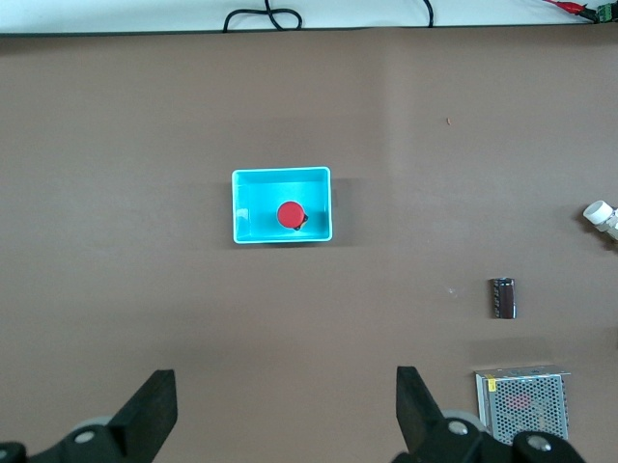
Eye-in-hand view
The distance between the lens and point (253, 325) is 61.1 centimetres.
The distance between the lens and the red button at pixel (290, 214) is 53.6 centimetres.
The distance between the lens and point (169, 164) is 62.5 centimetres.
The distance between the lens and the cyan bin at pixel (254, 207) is 61.6 centimetres.
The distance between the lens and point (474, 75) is 60.5 centimetres.
